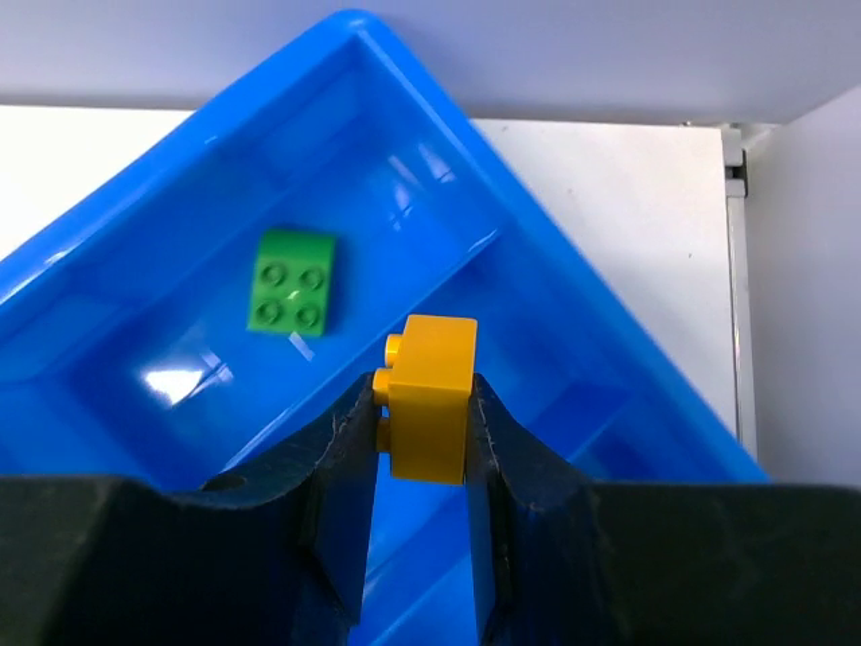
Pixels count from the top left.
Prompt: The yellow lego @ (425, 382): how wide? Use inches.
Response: Approximately 0.9 inches.

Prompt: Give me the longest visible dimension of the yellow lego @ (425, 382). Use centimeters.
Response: Approximately 4.3 centimeters.

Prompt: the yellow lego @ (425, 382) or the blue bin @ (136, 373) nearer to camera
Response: The yellow lego.

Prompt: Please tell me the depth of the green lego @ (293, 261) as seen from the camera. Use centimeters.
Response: Approximately 22.7 centimeters.

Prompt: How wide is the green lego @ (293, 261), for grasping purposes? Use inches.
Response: Approximately 1.2 inches.

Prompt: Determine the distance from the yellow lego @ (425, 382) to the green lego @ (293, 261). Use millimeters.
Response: Approximately 126 millimeters.

